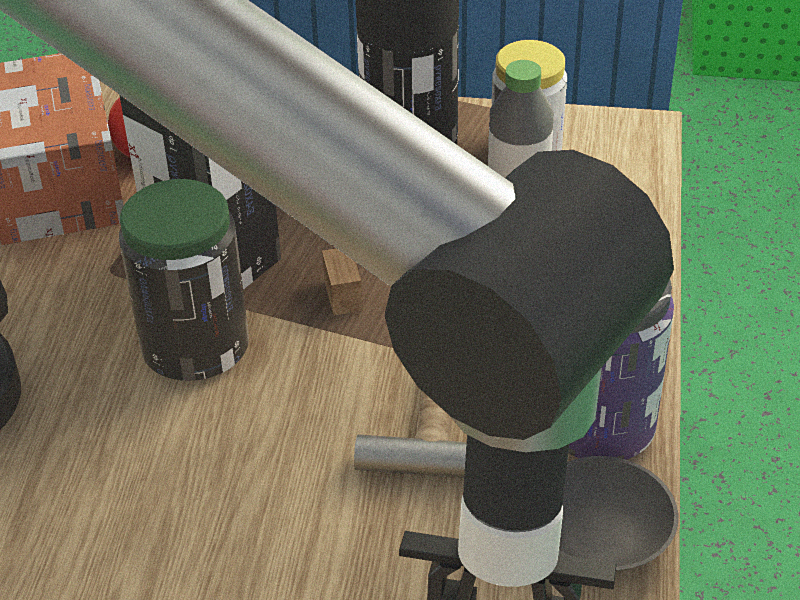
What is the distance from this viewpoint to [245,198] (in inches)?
47.30

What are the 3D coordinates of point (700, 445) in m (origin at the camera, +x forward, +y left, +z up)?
(2.138, -0.436, -0.211)

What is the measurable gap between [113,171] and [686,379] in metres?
1.195

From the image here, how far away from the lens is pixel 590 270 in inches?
27.19

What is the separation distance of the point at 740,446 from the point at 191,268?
49.21 inches

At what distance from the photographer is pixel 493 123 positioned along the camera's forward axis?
1.257 meters

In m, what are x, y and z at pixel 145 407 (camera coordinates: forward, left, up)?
(1.159, 0.200, -0.085)

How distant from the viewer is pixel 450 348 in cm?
70.7

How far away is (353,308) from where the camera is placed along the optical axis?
1230 mm

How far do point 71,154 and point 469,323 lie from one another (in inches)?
26.20

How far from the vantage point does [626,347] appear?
3.338 feet

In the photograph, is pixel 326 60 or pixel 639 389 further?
pixel 639 389

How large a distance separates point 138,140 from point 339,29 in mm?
689

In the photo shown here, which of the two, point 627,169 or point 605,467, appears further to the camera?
point 627,169

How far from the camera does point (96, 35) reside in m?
0.724

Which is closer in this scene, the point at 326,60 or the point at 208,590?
the point at 326,60

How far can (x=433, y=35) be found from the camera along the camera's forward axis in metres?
1.232
